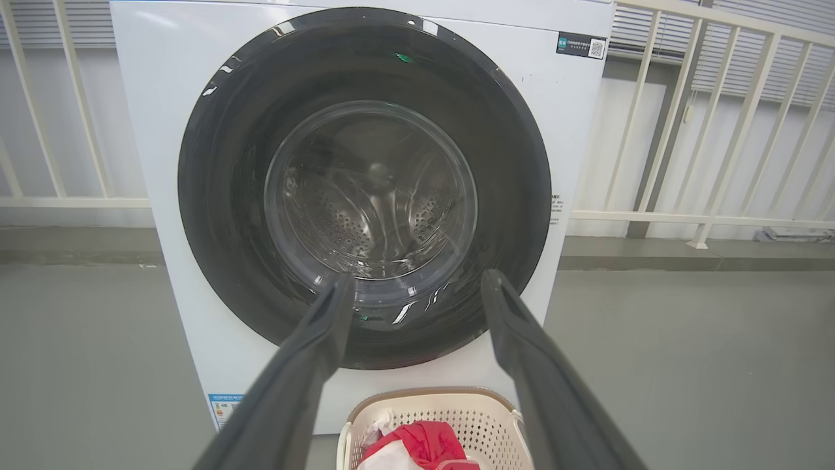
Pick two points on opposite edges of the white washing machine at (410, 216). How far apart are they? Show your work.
True size ≈ 59.6 cm
Edge pixels: (154, 216), (567, 216)
Size in pixels = 567 − 154 = 413 px
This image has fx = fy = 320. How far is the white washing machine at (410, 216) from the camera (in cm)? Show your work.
Distance = focal length × true size / size in pixels = 320 × 59.6 / 413 = 46.2 cm
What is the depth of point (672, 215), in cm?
141.0
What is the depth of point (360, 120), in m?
0.444
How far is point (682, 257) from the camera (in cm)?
144.5
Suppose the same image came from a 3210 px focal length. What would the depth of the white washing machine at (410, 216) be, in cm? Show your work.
Distance = focal length × true size / size in pixels = 3210 × 59.6 / 413 = 463.2 cm
